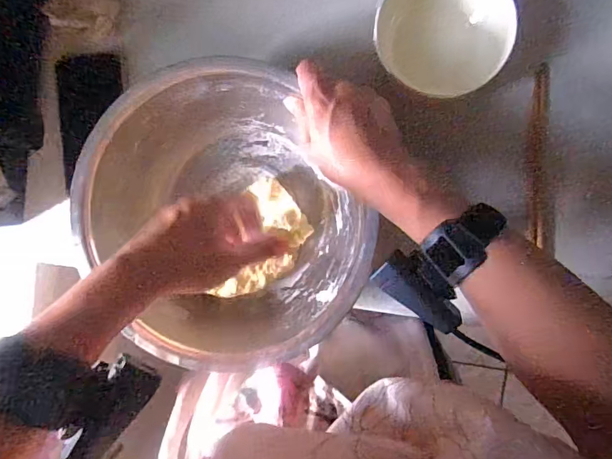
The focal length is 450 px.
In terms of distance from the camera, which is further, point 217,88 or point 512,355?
point 217,88

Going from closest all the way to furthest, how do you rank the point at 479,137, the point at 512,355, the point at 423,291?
the point at 512,355, the point at 423,291, the point at 479,137

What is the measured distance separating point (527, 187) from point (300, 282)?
9.49 inches

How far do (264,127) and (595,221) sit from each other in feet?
1.119

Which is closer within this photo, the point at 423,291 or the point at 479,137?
the point at 423,291

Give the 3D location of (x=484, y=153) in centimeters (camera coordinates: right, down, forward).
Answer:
(17.6, -7.5, 43.6)

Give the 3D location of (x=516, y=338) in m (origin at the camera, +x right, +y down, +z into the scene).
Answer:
(0.126, 0.065, 0.268)

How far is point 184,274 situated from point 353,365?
190 millimetres

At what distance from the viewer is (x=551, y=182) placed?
1.404 ft

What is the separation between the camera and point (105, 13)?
463mm

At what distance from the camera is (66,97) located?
0.480 m

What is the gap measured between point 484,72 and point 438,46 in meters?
0.049

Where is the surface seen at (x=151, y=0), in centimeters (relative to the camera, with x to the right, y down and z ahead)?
(-16.3, -24.3, 47.1)

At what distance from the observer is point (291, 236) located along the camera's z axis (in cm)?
43.9

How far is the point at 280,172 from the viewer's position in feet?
1.511

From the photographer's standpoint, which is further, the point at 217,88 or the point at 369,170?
the point at 217,88

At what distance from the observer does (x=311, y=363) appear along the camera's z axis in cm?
42.9

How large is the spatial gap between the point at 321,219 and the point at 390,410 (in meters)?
0.206

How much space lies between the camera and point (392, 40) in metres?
0.419

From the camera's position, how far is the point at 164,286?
12.30 inches

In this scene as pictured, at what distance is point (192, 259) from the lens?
0.321 meters

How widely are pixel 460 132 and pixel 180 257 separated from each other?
29.2 centimetres

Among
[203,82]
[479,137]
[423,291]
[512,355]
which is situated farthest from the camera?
[479,137]
